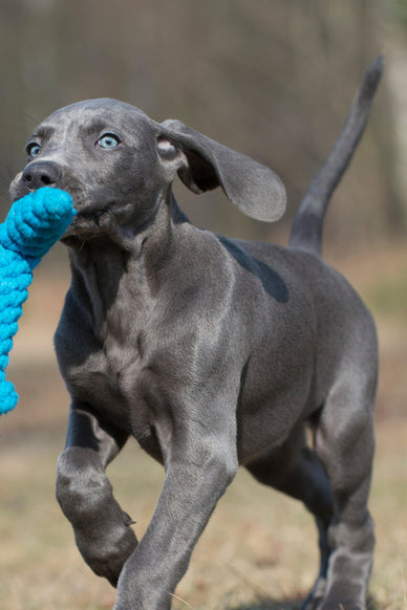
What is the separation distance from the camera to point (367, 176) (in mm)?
18921

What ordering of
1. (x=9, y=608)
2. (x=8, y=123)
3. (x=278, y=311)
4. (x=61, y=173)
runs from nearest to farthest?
(x=61, y=173), (x=278, y=311), (x=9, y=608), (x=8, y=123)

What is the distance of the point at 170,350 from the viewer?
3.51 meters

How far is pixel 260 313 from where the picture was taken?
3.90 meters

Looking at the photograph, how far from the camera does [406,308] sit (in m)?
16.1

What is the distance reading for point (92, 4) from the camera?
28286mm

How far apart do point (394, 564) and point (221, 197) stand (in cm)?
1905

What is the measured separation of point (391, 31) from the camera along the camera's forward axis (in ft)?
57.7

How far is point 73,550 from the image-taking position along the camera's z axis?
6814 mm

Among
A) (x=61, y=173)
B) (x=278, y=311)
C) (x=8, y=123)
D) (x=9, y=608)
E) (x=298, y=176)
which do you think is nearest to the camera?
(x=61, y=173)

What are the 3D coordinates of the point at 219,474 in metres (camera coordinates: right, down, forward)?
(0.05, 0.50, 3.43)

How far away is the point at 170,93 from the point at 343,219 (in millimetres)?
6847

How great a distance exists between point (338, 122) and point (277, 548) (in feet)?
48.5

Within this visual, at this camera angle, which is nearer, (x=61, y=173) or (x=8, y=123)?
(x=61, y=173)

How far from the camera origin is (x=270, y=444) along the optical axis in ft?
13.5

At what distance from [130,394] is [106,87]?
25.4 metres

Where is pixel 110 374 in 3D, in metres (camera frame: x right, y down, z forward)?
(-0.28, 0.21, 3.53)

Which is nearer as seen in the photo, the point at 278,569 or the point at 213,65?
the point at 278,569

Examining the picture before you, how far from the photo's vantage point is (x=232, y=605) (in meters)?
4.94

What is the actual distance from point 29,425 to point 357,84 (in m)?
9.52

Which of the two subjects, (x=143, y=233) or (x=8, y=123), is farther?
(x=8, y=123)

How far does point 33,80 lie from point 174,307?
1113 inches

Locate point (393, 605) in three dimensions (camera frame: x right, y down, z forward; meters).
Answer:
(0.74, 1.16, 4.53)
